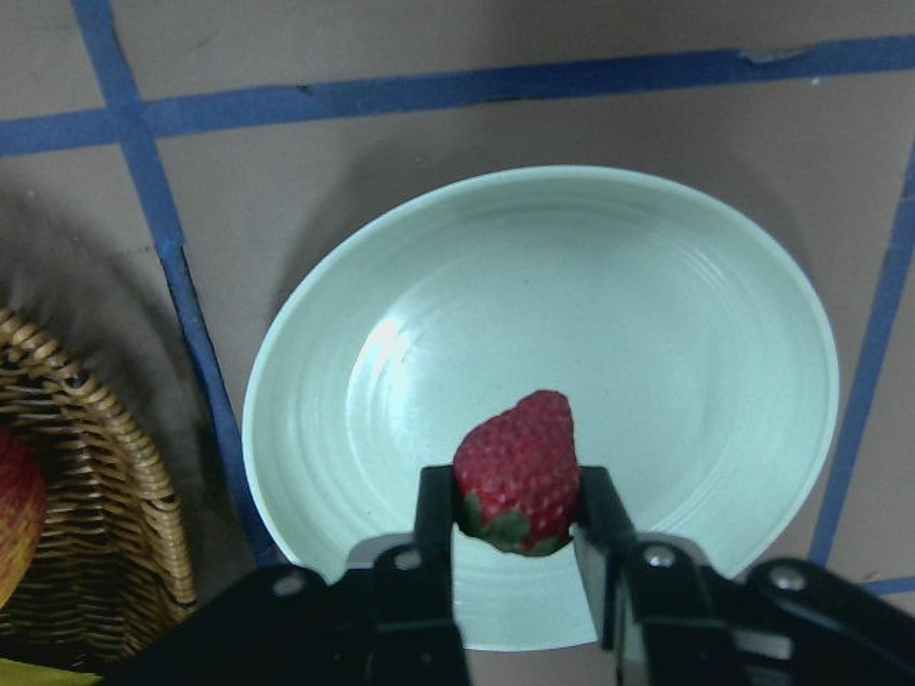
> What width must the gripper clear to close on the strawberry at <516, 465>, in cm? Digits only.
2.7
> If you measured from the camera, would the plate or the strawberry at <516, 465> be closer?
strawberry
